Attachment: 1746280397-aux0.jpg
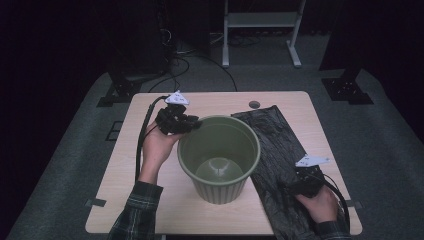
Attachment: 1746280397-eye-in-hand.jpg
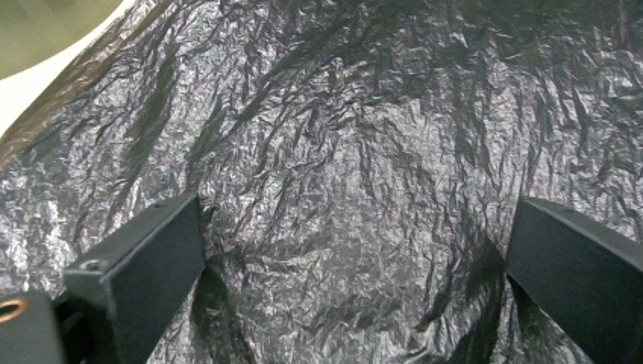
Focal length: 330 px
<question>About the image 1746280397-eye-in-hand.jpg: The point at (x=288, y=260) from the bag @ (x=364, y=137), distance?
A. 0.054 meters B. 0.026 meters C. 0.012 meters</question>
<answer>A</answer>
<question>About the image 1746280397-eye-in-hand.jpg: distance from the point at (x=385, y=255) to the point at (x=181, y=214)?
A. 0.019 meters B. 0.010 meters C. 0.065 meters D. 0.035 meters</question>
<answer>C</answer>
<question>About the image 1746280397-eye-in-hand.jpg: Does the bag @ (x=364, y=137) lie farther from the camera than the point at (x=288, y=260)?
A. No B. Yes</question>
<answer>B</answer>
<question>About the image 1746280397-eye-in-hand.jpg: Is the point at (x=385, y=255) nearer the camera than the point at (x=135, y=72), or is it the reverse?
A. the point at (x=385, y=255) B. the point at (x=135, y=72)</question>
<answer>A</answer>
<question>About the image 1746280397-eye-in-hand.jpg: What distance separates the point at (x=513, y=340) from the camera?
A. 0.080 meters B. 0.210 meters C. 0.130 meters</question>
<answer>A</answer>
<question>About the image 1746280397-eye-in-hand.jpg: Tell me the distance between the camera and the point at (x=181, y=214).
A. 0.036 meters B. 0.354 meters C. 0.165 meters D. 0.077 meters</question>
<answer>D</answer>
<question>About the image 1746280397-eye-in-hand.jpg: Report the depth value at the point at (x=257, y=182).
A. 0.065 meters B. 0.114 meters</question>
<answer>B</answer>
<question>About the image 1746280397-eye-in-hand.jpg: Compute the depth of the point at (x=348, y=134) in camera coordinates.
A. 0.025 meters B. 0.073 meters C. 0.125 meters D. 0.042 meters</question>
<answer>C</answer>
